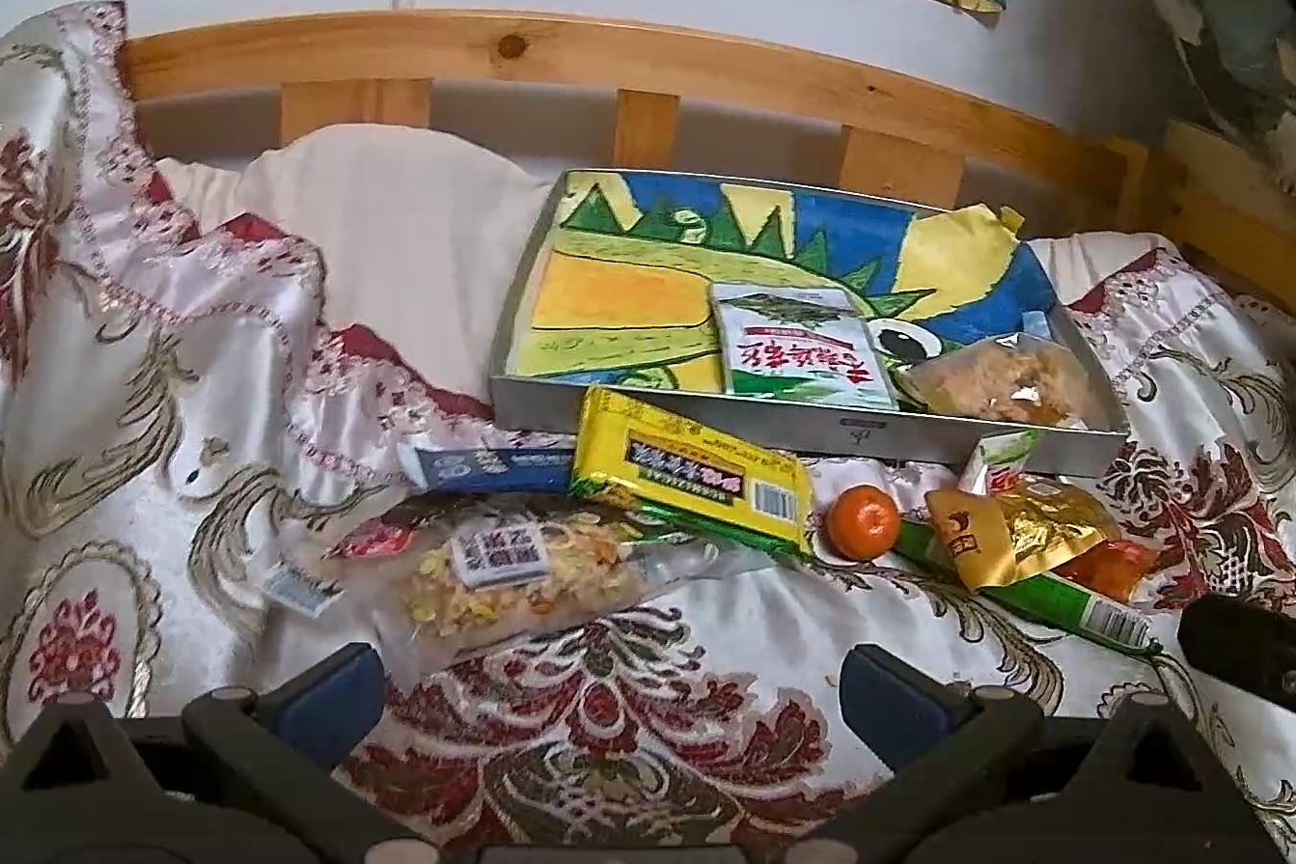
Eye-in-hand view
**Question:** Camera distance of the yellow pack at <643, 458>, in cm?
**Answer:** Approximately 28.0 centimetres

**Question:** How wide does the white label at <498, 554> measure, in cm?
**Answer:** Approximately 3.2 centimetres

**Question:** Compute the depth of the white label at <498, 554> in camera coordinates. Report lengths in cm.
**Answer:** Approximately 24.0 centimetres

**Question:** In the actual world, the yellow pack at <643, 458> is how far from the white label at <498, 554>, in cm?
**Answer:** Approximately 7.3 centimetres

